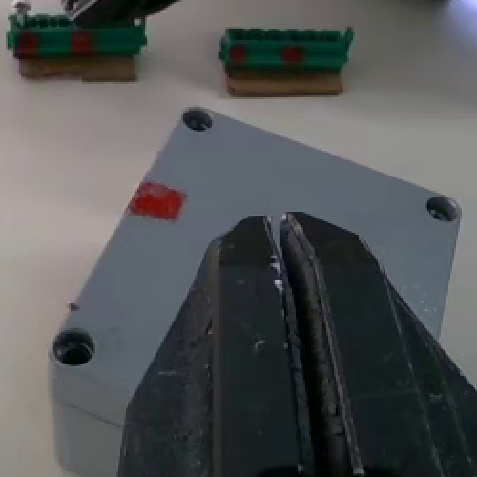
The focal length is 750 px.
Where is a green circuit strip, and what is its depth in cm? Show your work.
Location: (248, 48)
Edges: (220, 50), (348, 50)
Span in pixels = 348 - 220 = 128 px
Physical span ≈ 4.4 cm
Depth = focal length · physical span / span in pixels = 750 · 4.4 / 128 = 25.8 cm
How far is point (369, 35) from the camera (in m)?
0.287
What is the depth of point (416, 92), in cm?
27.2
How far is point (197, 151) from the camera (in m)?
0.178
